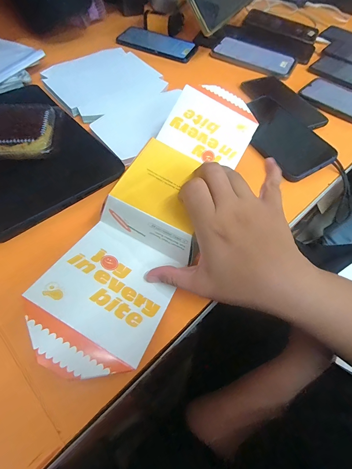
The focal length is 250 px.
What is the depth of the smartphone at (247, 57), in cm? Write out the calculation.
Edge pixels: (216, 45), (292, 70)
Physical size across the line of sight ~ 16.5 cm
Size in pixels = sqrt((292 - 216)**2 + (70 - 45)**2) = 80 px
Depth = focal length * physical size / size in pixels = 250 * 16.5 / 80 = 51.6 cm
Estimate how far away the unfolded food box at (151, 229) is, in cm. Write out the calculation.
Edge pixels: (200, 90), (57, 374)
Physical size across the line of sight ~ 34.1 cm
Size in pixels = sqrt((200 - 57)**2 + (374 - 90)**2) = 318 px
Depth = focal length * physical size / size in pixels = 250 * 34.1 / 318 = 26.8 cm
